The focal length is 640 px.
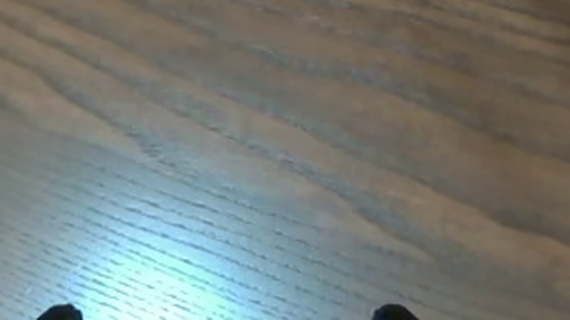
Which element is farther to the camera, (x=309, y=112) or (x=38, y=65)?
(x=38, y=65)

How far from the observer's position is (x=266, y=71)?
0.771 feet

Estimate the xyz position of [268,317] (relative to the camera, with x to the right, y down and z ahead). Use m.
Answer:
(-0.007, 0.058, 0.242)

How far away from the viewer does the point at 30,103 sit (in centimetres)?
25.8

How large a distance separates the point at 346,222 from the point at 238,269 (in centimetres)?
4.5

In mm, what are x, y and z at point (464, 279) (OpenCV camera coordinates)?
(60, 40, 226)

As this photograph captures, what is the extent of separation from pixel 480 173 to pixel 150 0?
5.38 inches

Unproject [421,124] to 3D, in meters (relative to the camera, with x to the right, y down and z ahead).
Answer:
(0.046, -0.012, 0.225)

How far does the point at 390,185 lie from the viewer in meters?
0.23

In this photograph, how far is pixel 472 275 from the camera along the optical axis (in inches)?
8.87

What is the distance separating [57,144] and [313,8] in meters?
0.12

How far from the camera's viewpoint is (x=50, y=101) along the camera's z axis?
256 millimetres

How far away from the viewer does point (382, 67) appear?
0.741ft

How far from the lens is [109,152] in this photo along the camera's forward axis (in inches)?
9.92

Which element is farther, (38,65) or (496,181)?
(38,65)

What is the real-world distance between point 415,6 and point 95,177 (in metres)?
0.14

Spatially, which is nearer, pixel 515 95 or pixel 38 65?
pixel 515 95

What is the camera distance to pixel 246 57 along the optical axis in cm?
23.6

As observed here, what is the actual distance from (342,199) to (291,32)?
0.06 m

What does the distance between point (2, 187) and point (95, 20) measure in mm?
83

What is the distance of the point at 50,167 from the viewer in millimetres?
259
